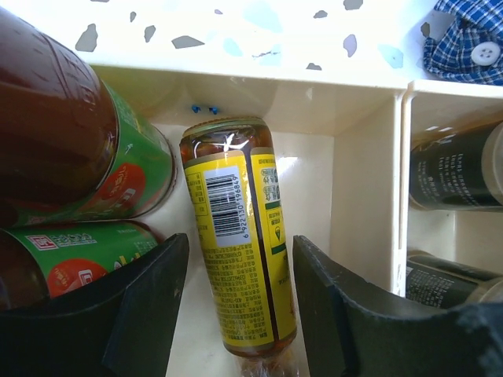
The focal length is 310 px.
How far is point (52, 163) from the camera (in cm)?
6.9
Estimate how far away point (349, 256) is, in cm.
14.8
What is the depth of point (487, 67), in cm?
15.9
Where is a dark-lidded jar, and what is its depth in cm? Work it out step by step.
Pixel: (228, 153)
Edge pixels: (221, 119), (262, 356)
Apparent size = √((262 - 221)² + (356 - 119)²) = 241 px
Actual size ≈ 9.8 cm
Depth = focal length · actual size / apparent size = 310 · 9.8 / 241 = 12.6 cm
